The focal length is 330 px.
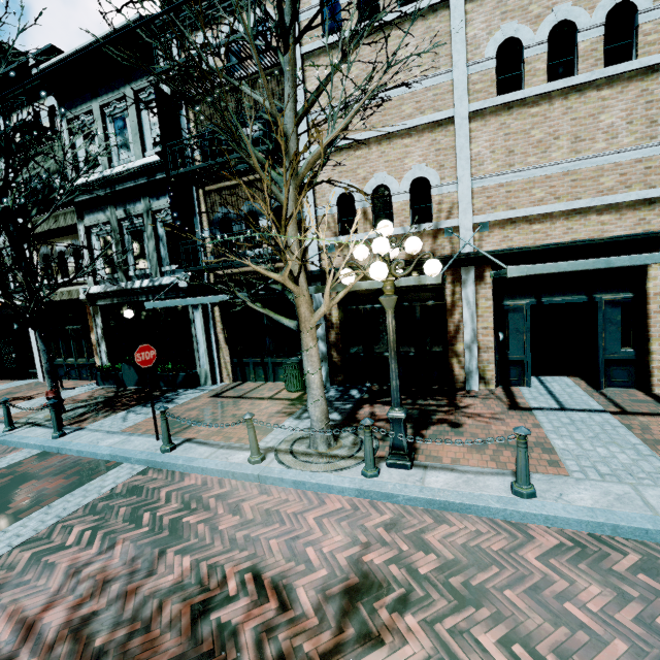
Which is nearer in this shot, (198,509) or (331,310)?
(198,509)

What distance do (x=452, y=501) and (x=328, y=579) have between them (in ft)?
5.87

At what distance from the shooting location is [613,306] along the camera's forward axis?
7359mm

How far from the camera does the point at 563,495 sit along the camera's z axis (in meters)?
4.09

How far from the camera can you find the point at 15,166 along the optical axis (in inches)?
366

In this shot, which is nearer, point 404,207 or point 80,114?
point 404,207

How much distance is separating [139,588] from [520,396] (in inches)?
304

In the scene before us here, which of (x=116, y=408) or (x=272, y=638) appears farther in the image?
(x=116, y=408)

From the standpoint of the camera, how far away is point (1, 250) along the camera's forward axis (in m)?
14.7

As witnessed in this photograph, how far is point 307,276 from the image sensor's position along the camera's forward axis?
9.62 m

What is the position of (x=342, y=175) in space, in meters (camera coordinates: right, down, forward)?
(0.35, -4.16, 8.91)

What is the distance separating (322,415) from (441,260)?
4.94 metres

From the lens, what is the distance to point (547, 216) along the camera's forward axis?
742 cm

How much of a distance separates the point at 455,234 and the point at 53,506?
904 centimetres

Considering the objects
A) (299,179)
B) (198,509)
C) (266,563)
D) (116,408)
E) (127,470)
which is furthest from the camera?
(116,408)

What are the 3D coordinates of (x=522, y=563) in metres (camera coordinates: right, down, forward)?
(1.95, 2.37, 3.35)

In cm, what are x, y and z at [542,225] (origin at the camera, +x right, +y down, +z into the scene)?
(482, -237, 747)

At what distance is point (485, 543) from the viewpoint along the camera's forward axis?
11.9 feet

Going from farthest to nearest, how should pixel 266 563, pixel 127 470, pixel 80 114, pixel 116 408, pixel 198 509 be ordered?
1. pixel 80 114
2. pixel 116 408
3. pixel 127 470
4. pixel 198 509
5. pixel 266 563

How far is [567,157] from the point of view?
7.14 meters

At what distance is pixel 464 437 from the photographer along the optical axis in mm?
5863

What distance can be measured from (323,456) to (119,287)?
10.3 meters

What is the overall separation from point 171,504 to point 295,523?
1992 millimetres
